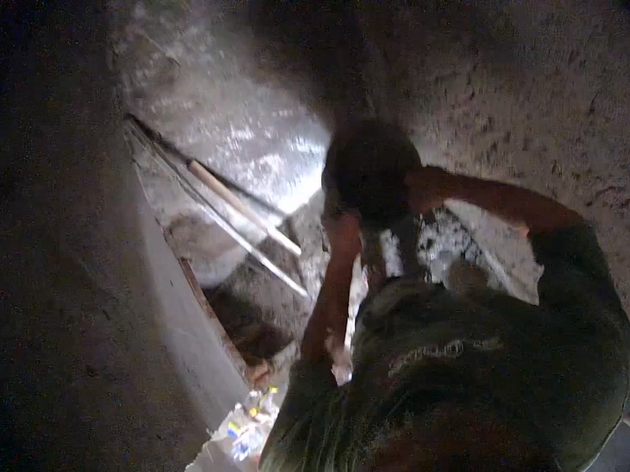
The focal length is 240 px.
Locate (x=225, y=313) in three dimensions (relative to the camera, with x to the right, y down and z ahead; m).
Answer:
(-0.759, 0.630, 1.854)

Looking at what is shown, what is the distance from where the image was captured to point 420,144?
0.977 meters

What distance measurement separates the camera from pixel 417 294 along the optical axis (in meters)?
0.496

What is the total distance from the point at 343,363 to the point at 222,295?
1677 millimetres

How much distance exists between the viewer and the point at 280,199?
1459 mm

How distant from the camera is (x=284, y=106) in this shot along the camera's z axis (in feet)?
2.896

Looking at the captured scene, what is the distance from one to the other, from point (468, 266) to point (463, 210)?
378 mm

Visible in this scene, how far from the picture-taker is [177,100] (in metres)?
0.573

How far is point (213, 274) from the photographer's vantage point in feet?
5.219

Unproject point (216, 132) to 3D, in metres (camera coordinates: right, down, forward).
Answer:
(-0.369, -0.382, 0.791)

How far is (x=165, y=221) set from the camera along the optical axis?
960 mm

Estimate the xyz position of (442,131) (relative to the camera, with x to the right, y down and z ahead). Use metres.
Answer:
(0.437, -0.375, 0.708)

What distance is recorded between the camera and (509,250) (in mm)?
873

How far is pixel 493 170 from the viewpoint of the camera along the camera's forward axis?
59.8 cm
